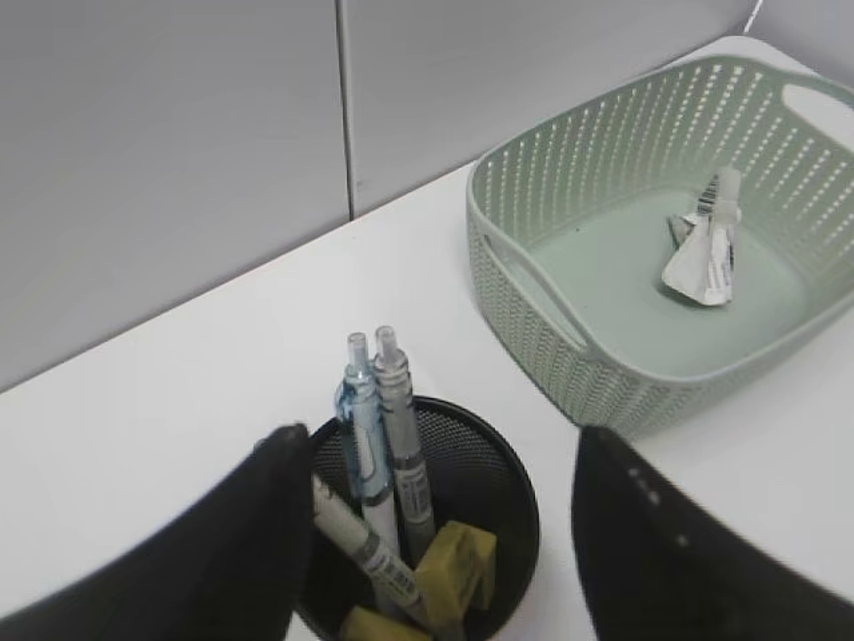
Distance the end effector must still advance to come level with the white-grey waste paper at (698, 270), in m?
0.247

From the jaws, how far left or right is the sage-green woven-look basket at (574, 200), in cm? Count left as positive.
-8.3

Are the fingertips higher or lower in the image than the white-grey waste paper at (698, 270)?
lower

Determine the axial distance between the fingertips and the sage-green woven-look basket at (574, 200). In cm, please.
28.4

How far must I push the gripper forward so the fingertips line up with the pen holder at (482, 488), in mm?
88

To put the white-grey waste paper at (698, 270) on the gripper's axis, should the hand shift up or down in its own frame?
down

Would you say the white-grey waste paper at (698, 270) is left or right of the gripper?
right

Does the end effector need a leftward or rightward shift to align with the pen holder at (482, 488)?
right

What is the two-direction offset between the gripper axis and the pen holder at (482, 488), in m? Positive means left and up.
(-0.016, -0.066)

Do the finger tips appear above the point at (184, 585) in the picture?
yes

